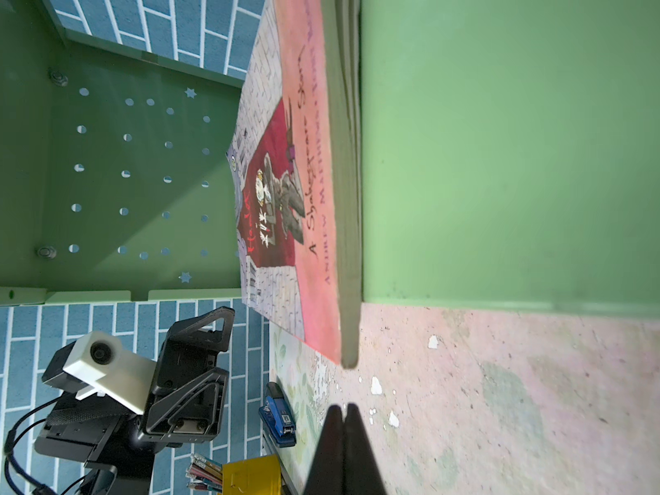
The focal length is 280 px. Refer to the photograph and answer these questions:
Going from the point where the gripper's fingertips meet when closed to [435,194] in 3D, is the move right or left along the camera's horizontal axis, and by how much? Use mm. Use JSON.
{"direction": "right", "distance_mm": 22}

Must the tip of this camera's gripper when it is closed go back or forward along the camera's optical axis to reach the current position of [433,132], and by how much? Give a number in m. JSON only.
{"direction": "back", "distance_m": 0.028}

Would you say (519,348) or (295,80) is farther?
(519,348)

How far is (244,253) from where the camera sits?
237 mm

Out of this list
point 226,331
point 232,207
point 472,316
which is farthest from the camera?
point 226,331

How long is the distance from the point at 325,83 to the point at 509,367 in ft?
0.589

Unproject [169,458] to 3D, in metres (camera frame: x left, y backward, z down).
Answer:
(0.375, -0.645, 0.460)

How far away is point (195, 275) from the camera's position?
0.256m

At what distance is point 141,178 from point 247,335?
0.576m

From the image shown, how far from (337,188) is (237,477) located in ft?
2.197

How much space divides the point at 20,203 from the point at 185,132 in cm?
12.6

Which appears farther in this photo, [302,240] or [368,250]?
[302,240]

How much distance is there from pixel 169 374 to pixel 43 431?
12.4 centimetres

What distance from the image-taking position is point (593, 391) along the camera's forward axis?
12.9 cm

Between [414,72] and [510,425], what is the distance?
193 millimetres

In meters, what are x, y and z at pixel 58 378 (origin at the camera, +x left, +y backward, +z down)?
(0.218, -0.228, 0.099)

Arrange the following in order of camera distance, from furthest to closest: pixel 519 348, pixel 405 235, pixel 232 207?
1. pixel 232 207
2. pixel 519 348
3. pixel 405 235

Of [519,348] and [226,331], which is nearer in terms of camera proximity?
[519,348]

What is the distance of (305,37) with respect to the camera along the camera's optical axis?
0.097 metres

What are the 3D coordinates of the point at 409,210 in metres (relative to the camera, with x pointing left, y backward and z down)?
(-0.020, -0.070, -0.008)

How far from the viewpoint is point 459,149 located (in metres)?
0.058

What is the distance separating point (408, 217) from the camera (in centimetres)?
7.0

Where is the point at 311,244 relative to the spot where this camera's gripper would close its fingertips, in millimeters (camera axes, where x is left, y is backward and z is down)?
(9, -11, -55)

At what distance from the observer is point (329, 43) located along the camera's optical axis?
0.282 feet

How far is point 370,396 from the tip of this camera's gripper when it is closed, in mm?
232

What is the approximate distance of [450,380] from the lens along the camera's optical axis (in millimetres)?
206

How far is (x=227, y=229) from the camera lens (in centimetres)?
27.2
